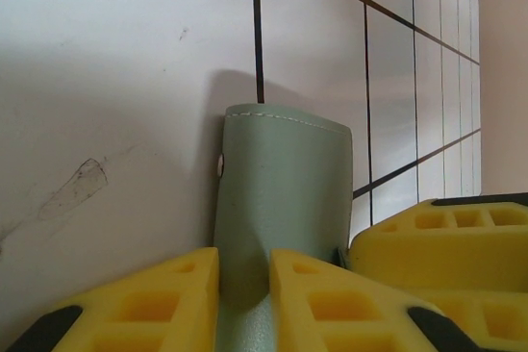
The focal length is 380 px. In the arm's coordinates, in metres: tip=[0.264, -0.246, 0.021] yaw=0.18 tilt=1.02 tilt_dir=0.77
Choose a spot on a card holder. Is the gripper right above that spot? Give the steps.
Card holder: at (284, 183)
Going straight down, the gripper lands at: (244, 265)
Gap right in the picture ≈ 0.013 m
Gap up in the picture ≈ 0.020 m
Picture right, in the arm's axes = (cos(yaw), sin(yaw)) = (cos(0.18), sin(0.18)) = (0.984, 0.179)
Picture up, in the arm's axes = (-sin(yaw), cos(yaw)) = (-0.179, 0.984)
Move = gap right × picture right + gap up × picture up = 0.013 × (0.984, 0.179) + 0.020 × (-0.179, 0.984) = (0.009, 0.022) m
New position = tip + move = (0.264, -0.246) + (0.009, 0.022) = (0.273, -0.224) m
Length of the move = √(0.009² + 0.022²) = 0.024 m
Lined up (within 0.02 m)? 0.024 ≥ 0.02, so no
